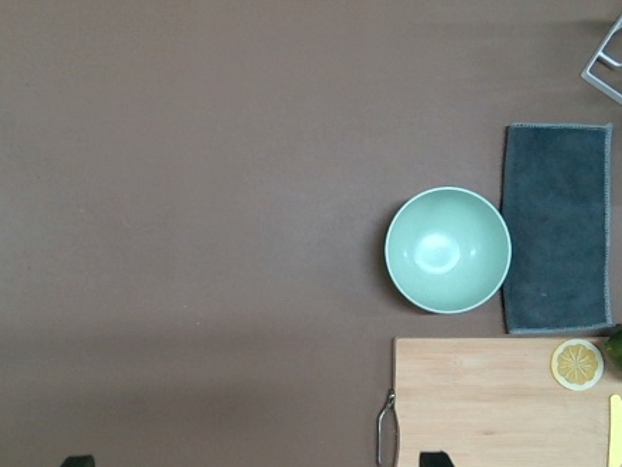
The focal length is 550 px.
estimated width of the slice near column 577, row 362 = 5.7 cm
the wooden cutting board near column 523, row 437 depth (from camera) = 61.4 cm
